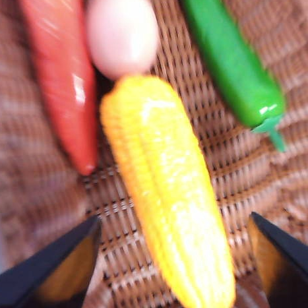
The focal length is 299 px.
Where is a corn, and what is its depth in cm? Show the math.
Location: (168, 196)
Endpoints: (135, 208), (209, 180)
Apparent size = √((209 − 135)² + (208 − 180)²) = 79 px
Physical size ≈ 4.3 cm
Distance = focal length × physical size / apparent size = 299 × 4.3 / 79 = 16.3 cm
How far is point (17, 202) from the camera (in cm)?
13.6
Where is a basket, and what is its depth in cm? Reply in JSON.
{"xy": [302, 189], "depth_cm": 20.1}
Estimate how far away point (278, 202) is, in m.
0.21
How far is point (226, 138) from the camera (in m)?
0.21
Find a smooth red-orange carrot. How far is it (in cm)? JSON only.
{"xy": [62, 77], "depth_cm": 16.9}
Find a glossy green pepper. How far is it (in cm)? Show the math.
Location: (233, 61)
Endpoints: (214, 82), (256, 54)
Apparent size = √((256 − 214)² + (82 − 54)²) = 50 px
Physical size ≈ 3.2 cm
Distance = focal length × physical size / apparent size = 299 × 3.2 / 50 = 19.1 cm
